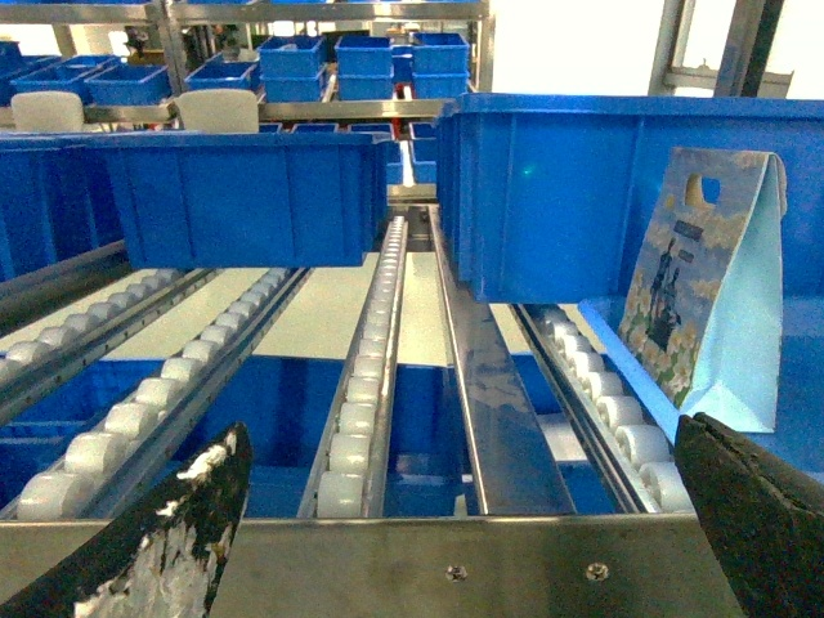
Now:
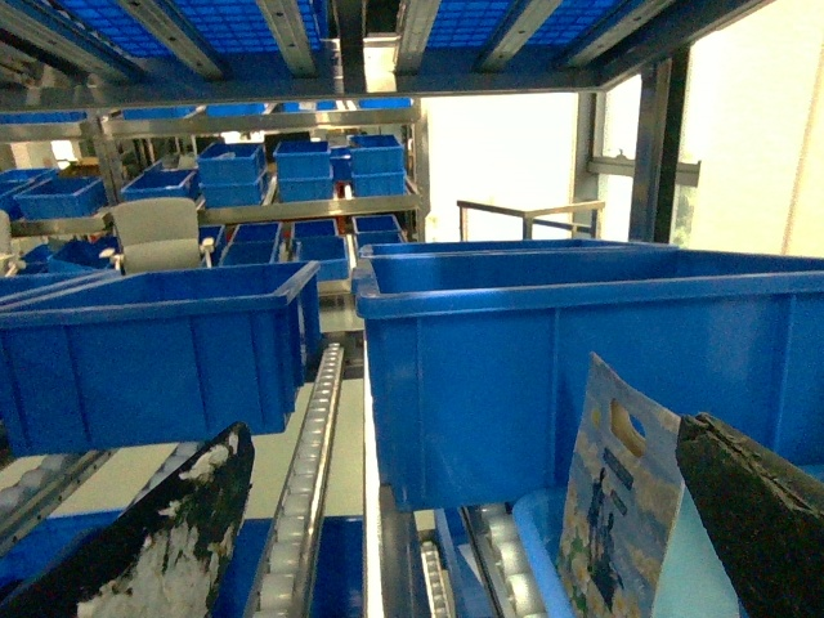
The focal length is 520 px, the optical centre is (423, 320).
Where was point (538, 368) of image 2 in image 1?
[617, 178]
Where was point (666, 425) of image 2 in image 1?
[744, 164]
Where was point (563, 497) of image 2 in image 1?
[624, 301]
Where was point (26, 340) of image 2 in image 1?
[143, 161]
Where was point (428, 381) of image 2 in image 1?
[515, 181]
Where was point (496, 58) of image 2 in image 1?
out of view
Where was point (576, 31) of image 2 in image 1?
out of view
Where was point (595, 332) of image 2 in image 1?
[674, 147]
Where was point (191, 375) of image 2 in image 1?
[283, 205]
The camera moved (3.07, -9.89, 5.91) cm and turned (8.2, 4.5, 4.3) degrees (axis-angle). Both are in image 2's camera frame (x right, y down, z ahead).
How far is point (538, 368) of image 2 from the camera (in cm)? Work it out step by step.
Match in image 1: (617, 178)
Lens distortion: small
Corrected for the turn = (617, 178) rotated by (-8.2, -4.5, -4.3) degrees = (559, 246)
Parallax in y = 246 - 368 = -122 px
Pixels from centre = 246 - 320 = -74 px
Depth = (focal length × move down - pixels from centre × move ahead) / parallax = (520 × (-9.89) - (-74) × 5.91) / (-122) = (-5142.8 - (-437.34)) / (-122) = -4705.46 / (-122) = 38.6 cm
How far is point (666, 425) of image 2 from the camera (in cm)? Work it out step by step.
Match in image 1: (744, 164)
Lens distortion: small
Corrected for the turn = (744, 164) rotated by (-8.2, -4.5, -4.3) degrees = (672, 227)
Parallax in y = 227 - 425 = -198 px
Pixels from centre = 227 - 320 = -93 px
Depth = (focal length × move down - pixels from centre × move ahead) / parallax = (520 × (-9.89) - (-93) × 5.91) / (-198) = (-5142.8 - (-549.63)) / (-198) = -4593.17 / (-198) = 23.2 cm
